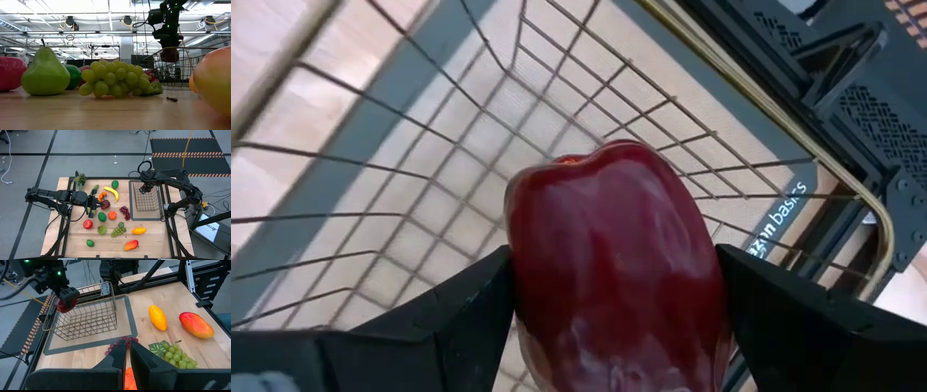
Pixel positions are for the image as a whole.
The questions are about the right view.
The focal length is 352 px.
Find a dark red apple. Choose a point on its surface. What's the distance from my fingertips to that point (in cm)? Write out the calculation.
Where the fingertips would meet: at (614, 257), depth ≈ 10.9 cm
Dark red apple: at (610, 260), depth ≈ 8.3 cm
Ahead = object depth - fingertip depth = 8.3 - 10.9 = -2.6 cm
Right of the fingertips ≈ -0.3 cm
Down from the fingertips ≈ -0.4 cm
Distance = √(ahead² + right² + down²) = √((-2.6)² + (-0.3)² + (-0.4)²) = 2.6 cm
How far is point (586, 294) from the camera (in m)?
0.083
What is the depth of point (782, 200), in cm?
27.0
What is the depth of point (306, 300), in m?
0.218
